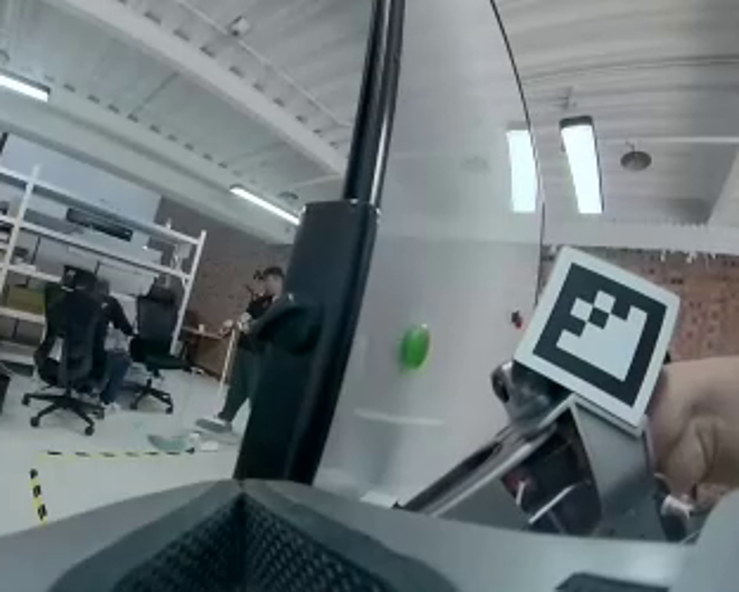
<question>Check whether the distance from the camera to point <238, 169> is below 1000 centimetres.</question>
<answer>yes</answer>
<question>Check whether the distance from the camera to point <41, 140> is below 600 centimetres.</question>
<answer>yes</answer>
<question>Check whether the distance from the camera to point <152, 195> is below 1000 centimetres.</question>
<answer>yes</answer>
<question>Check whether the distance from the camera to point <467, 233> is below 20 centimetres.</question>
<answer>no</answer>
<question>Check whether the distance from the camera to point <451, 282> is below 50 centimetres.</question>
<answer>yes</answer>
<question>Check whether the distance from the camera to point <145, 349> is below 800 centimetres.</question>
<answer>yes</answer>
